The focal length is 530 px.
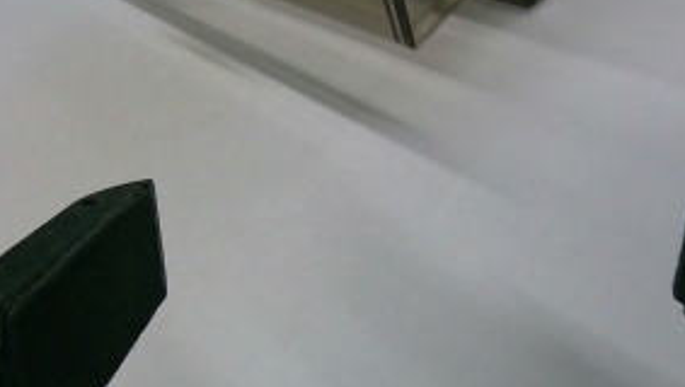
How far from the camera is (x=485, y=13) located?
214 mm

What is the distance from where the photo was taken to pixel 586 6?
201 millimetres

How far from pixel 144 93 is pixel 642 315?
0.21 m

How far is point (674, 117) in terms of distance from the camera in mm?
161

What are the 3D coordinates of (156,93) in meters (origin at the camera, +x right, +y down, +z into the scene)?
(-0.082, -0.044, 0.233)

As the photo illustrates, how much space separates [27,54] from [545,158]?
267 mm

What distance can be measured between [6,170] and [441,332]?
19.2 centimetres

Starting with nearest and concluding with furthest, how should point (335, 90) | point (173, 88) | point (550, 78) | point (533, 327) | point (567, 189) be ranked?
point (533, 327)
point (567, 189)
point (550, 78)
point (335, 90)
point (173, 88)

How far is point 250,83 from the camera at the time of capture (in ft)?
0.73

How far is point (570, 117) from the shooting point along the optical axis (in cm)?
17.1

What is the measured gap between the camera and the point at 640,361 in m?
0.12

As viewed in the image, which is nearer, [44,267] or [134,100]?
[44,267]

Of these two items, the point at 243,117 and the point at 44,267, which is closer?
the point at 44,267

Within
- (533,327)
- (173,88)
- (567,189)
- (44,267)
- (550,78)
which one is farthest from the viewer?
(173,88)

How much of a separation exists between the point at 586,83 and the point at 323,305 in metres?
0.12

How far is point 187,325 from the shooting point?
0.524ft

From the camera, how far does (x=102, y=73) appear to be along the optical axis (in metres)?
0.25

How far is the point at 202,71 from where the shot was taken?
0.23m

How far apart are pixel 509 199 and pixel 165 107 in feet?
0.48

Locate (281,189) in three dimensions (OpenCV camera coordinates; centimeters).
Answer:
(-2.0, -0.2, 18.2)

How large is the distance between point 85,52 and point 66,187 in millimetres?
94

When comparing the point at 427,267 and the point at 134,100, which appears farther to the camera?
the point at 134,100

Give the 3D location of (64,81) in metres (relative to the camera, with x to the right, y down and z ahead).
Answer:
(-0.134, -0.055, 0.257)
